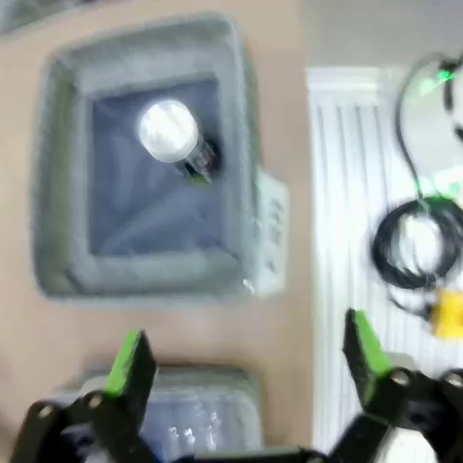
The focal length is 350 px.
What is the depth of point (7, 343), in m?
0.412
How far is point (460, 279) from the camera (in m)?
0.468
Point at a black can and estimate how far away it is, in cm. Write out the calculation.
Pixel: (172, 135)
Opposite edges: (161, 161), (198, 125)
Size in the image = √((198 - 161)² + (161 - 125)²) = 52 px
Real size ≈ 4.1 cm
Depth = focal length × real size / size in the image = 350 × 4.1 / 52 = 27.6 cm
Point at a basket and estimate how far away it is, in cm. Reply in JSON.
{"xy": [65, 184], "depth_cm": 37.8}
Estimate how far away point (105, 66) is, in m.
0.366
